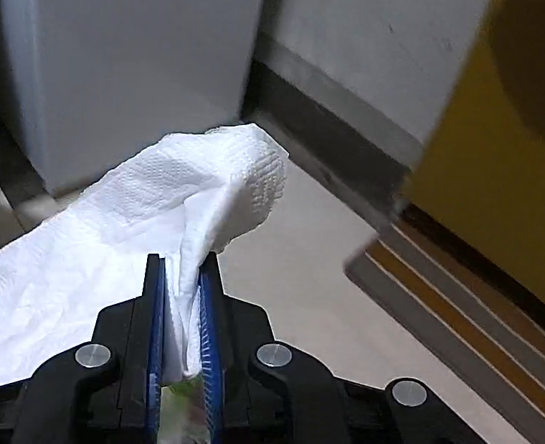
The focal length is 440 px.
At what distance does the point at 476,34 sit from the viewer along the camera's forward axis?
628mm

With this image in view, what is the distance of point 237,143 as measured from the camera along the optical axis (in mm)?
117

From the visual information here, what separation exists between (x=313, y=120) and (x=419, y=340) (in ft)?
1.804

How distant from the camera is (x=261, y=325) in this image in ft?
0.308

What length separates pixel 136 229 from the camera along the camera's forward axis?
0.124m

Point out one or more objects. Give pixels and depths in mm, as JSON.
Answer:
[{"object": "white paper towel", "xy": [142, 230], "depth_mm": 123}]

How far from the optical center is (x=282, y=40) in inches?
38.12

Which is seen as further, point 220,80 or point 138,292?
point 220,80

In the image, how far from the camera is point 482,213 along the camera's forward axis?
0.781 m

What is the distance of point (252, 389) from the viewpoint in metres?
0.076

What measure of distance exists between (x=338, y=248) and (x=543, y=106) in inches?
18.76

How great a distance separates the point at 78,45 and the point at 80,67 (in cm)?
4.2

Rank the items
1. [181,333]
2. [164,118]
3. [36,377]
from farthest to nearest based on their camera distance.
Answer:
1. [164,118]
2. [181,333]
3. [36,377]

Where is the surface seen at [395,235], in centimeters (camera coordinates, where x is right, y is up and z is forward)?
(26.6, -3.3, 92.8)

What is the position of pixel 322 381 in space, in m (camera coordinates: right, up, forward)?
(0.010, -0.029, 0.076)

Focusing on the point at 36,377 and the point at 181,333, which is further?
the point at 181,333

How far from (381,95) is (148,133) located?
19.26 inches

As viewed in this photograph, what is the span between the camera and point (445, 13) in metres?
0.707
